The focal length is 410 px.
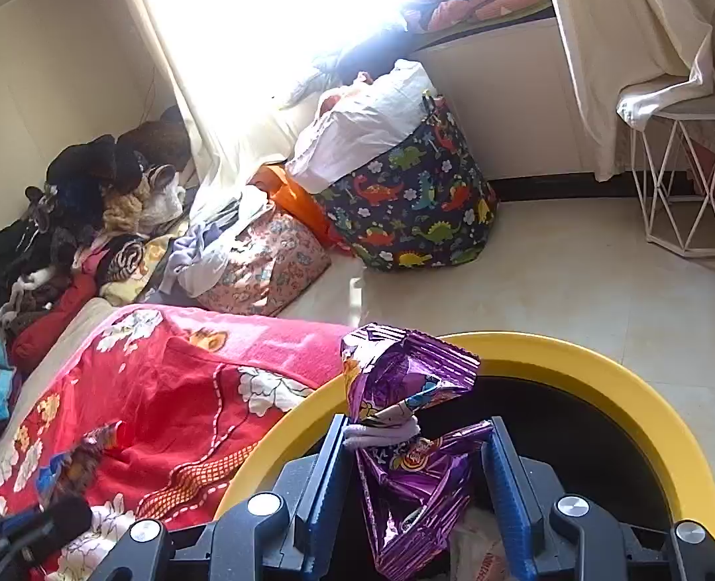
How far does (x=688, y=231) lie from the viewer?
0.947 meters

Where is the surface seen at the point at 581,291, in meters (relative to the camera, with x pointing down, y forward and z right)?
(-0.007, 1.043, 0.639)

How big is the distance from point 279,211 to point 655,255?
57.48 inches

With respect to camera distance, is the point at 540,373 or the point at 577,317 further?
the point at 577,317

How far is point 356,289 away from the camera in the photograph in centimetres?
156.7

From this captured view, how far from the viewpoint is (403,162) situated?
1176 mm

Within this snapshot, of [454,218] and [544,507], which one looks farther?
[454,218]

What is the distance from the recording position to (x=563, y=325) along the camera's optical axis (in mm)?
984

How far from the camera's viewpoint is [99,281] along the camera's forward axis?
167.2 centimetres

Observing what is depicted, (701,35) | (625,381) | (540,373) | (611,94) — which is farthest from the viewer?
(611,94)

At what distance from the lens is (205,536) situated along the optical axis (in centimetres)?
6.9

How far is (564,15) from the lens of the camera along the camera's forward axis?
2.641 feet

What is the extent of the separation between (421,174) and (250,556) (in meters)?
1.230

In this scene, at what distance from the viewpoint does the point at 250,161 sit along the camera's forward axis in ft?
6.034

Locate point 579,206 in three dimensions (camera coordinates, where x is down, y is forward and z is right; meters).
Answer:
(-0.340, 1.365, 0.832)

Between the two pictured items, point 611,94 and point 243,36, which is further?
point 243,36

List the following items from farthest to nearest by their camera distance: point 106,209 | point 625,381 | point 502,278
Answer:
1. point 106,209
2. point 502,278
3. point 625,381

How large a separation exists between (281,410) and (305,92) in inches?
64.40

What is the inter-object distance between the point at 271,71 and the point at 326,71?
596 millimetres

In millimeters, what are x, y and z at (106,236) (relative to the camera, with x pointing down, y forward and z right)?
(-291, 1729, -1256)

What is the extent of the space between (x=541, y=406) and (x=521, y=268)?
1.104 meters

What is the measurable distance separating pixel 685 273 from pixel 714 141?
403 millimetres

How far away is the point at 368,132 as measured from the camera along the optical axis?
1125 millimetres
